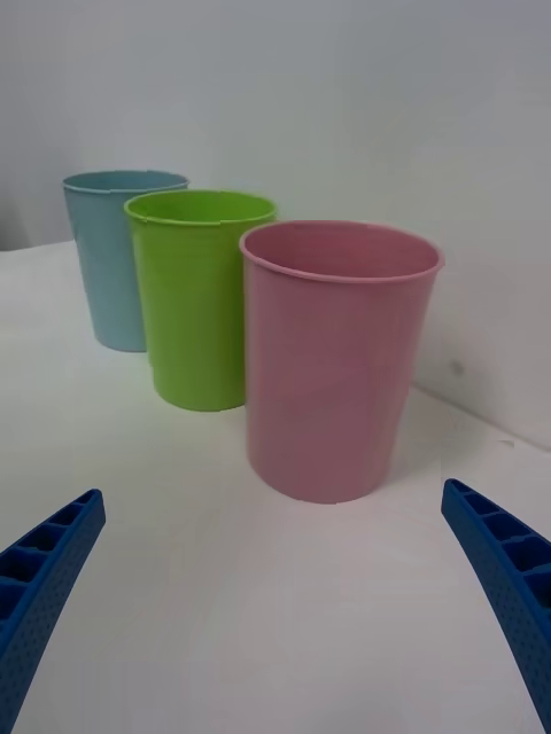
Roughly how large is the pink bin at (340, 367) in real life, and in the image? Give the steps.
Actual span: about 26.5 cm
Edges: (341, 221), (341, 502)
Span in pixels = 502 - 221 = 281 px
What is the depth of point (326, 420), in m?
0.372
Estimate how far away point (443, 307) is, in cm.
52.9
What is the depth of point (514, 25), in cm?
39.0
